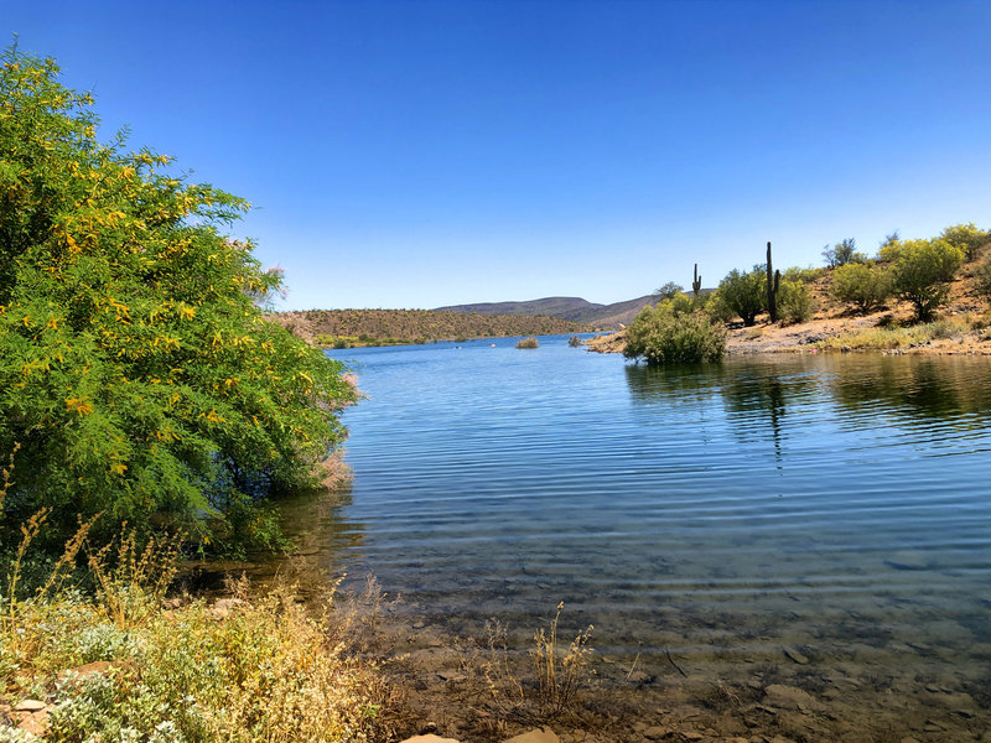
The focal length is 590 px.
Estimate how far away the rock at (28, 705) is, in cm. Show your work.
Edge pixels: (14, 704), (46, 706)
True span ≈ 20.2 cm
Apparent span = √((46 − 14)² + (706 − 704)²) = 32 px
Distance = focal length × true span ÷ apparent span = 590 × 20.2 ÷ 32 = 372.4 cm
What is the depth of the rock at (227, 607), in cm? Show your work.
Edge pixels: (214, 617), (237, 598)
True span ≈ 34.6 cm
Apparent span = √((237 − 214)² + (617 − 598)²) = 30 px
Distance = focal length × true span ÷ apparent span = 590 × 34.6 ÷ 30 = 680.5 cm
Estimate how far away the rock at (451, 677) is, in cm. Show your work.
Edge pixels: (435, 674), (466, 678)
True span ≈ 29.3 cm
Apparent span = √((466 − 435)² + (678 − 674)²) = 31 px
Distance = focal length × true span ÷ apparent span = 590 × 29.3 ÷ 31 = 557.6 cm
